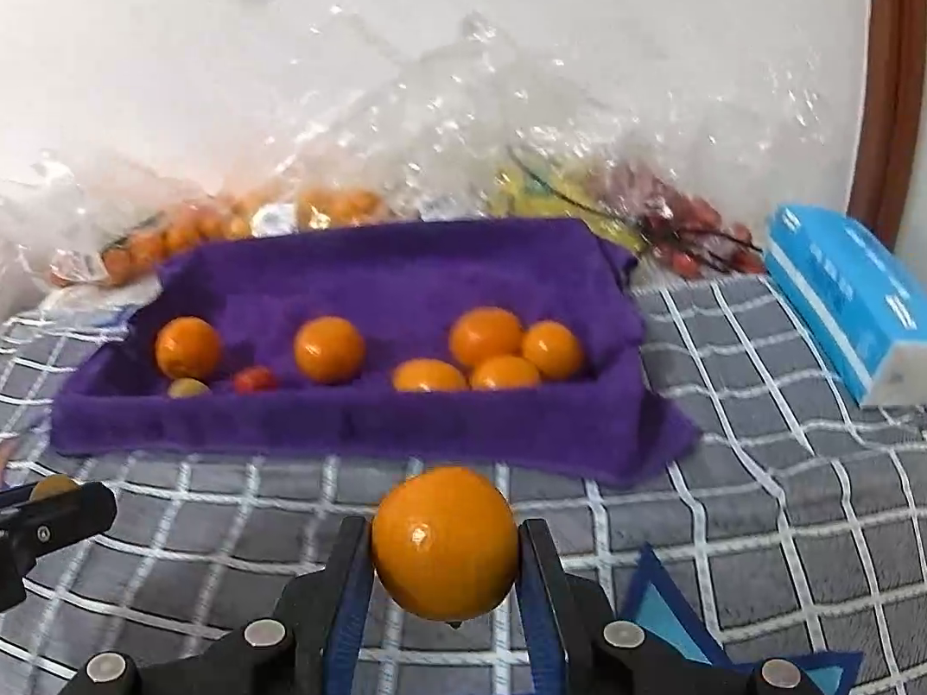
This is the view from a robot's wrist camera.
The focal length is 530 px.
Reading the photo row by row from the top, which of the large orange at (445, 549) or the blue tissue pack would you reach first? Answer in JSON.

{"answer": "the blue tissue pack"}

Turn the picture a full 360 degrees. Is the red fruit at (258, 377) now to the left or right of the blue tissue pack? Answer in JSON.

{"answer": "left"}

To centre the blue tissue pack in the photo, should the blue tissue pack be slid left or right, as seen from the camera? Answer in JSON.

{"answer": "left"}

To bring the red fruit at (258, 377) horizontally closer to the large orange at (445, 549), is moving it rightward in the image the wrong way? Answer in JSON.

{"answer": "no"}

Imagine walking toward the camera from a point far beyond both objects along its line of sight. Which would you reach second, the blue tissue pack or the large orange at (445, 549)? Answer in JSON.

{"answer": "the large orange"}

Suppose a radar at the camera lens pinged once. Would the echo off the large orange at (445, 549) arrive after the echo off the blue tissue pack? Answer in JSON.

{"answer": "no"}

